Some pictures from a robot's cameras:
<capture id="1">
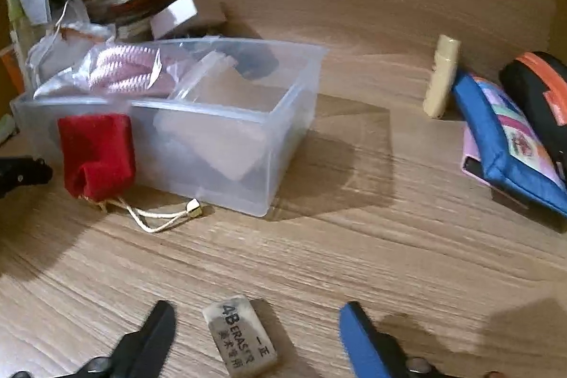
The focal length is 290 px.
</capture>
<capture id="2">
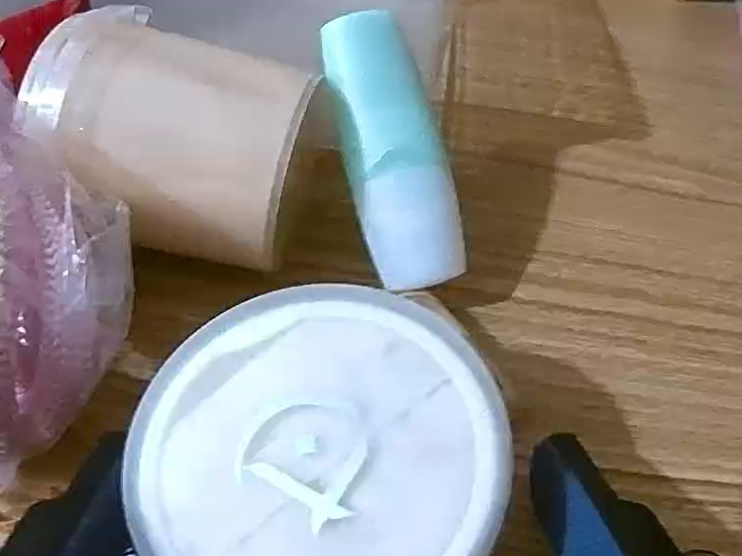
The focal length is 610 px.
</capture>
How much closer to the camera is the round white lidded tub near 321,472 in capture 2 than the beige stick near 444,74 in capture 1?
5.7 inches

